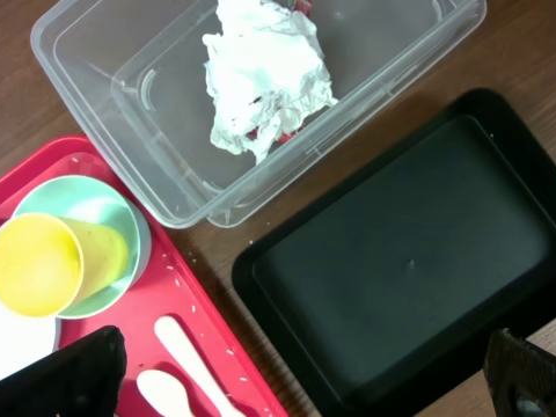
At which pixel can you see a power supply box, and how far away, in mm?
No power supply box in this image
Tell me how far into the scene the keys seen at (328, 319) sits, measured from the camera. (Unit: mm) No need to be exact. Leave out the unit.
No keys in view
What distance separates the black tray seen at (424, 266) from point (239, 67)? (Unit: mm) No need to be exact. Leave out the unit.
235
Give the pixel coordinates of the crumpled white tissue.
(264, 75)
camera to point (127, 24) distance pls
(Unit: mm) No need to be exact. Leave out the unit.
324
